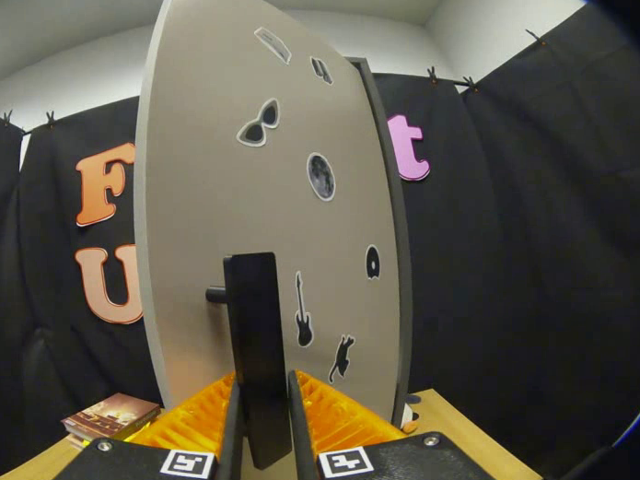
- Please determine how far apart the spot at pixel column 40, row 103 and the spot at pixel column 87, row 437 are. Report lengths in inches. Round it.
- 70in.
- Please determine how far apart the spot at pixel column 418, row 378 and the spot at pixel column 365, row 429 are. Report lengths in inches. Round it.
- 42in.
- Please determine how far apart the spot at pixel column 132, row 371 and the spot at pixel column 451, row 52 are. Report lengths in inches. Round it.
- 105in.
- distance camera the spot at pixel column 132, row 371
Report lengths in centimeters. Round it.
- 78cm.
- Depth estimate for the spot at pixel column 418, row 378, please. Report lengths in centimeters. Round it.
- 97cm.
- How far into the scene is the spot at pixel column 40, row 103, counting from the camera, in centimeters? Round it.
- 92cm.
